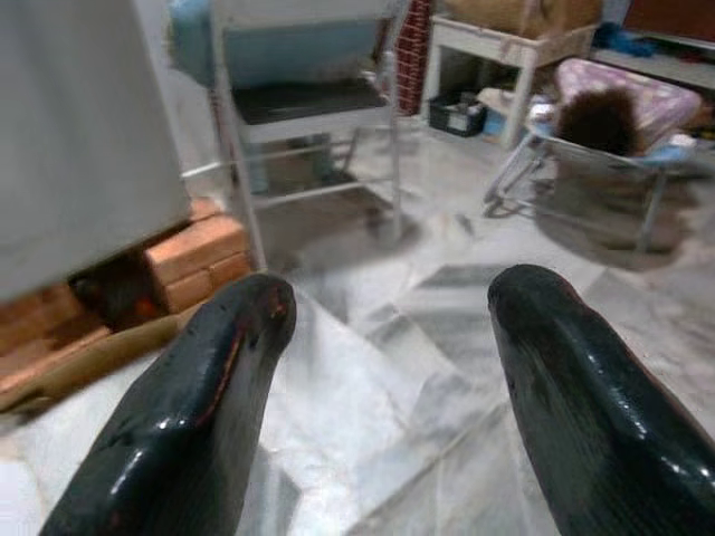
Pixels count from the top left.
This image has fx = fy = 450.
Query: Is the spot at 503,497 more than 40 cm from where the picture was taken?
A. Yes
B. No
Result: A
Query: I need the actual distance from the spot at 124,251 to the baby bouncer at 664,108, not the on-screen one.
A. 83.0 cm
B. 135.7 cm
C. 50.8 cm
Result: B
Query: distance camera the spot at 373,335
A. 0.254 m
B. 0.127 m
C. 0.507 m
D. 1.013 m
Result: D
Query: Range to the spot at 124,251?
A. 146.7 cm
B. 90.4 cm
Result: B
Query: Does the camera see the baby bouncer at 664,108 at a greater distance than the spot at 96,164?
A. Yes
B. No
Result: A
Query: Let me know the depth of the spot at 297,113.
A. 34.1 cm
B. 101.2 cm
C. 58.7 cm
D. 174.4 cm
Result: B
